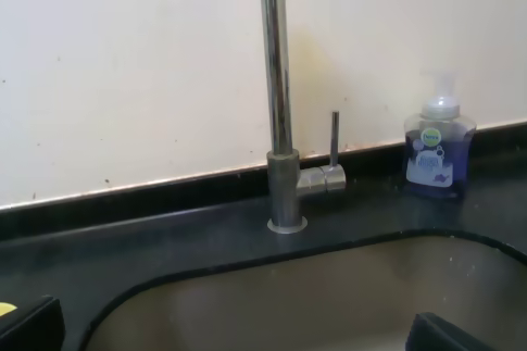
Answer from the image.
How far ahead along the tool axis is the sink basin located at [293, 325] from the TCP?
The sink basin located at [293, 325] is 246mm ahead.
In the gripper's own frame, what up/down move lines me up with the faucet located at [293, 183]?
Shift 109mm down.
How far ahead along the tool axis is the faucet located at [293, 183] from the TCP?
The faucet located at [293, 183] is 307mm ahead.
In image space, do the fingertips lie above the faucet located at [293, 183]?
No.
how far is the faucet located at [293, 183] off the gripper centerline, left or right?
About 63mm right, I think.
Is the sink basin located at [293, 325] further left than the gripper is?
No
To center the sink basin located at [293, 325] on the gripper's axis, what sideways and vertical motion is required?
Go 69mm right and 278mm down.
